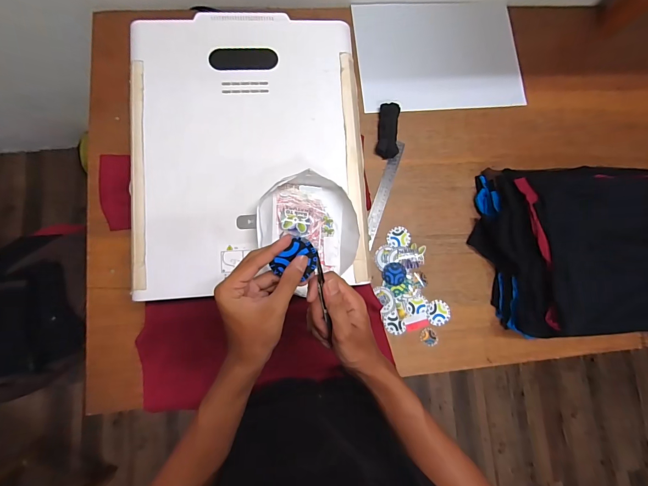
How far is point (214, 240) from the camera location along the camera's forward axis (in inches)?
22.29

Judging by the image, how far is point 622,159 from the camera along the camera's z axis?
844mm

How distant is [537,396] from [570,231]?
124.7 cm

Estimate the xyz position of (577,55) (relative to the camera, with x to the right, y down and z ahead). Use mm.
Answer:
(657, -486, 863)

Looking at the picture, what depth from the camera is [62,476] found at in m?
1.321

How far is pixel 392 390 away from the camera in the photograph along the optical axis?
1.291 ft

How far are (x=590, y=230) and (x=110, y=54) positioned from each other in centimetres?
114.5

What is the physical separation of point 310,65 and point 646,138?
0.886 m

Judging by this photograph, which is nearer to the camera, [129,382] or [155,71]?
[155,71]

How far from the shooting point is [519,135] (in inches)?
33.58

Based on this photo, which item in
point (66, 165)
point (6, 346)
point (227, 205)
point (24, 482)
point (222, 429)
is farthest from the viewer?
point (66, 165)

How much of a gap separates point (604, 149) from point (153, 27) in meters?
1.060

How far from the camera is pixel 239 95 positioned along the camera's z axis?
1.982ft

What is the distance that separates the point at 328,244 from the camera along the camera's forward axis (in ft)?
1.895

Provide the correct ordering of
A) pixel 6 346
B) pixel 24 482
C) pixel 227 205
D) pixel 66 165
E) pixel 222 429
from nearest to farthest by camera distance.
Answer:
pixel 222 429, pixel 227 205, pixel 6 346, pixel 24 482, pixel 66 165

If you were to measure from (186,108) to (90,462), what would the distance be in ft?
4.866

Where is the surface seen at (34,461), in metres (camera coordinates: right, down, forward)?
(-1.078, 0.814, 1.245)

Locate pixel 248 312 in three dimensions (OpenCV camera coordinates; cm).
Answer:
(-8.0, 7.4, 35.6)

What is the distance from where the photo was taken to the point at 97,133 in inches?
28.87

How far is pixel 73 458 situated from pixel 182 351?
1.164 meters

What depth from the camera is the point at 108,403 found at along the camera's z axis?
2.210ft

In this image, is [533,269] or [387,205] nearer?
[533,269]
